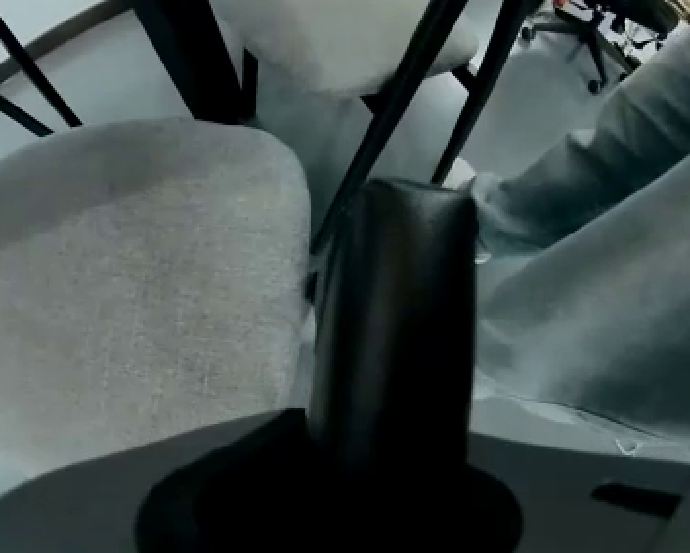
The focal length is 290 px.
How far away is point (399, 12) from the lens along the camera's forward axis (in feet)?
1.024

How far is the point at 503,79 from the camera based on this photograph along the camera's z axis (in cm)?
86.2

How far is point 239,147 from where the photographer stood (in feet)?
0.761

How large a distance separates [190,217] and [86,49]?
4.205 feet

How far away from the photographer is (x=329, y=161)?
0.726 metres

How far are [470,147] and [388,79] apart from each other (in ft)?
1.993

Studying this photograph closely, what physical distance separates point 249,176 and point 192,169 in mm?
52

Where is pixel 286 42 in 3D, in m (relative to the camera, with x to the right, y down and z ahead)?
(-0.062, -0.271, 0.276)

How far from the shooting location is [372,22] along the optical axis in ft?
0.980

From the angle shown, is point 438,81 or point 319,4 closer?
point 319,4

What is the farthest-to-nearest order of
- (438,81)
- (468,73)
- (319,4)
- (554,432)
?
(438,81)
(554,432)
(468,73)
(319,4)

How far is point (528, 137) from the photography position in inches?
32.54

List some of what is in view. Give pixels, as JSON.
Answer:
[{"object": "grey seat", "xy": [129, 294]}]

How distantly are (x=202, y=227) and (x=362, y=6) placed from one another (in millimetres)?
363

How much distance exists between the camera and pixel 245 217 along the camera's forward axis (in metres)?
0.220

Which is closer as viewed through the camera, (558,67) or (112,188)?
(112,188)

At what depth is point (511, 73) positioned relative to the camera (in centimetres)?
87.6

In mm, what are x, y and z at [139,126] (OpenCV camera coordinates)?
(-195, -145, 221)
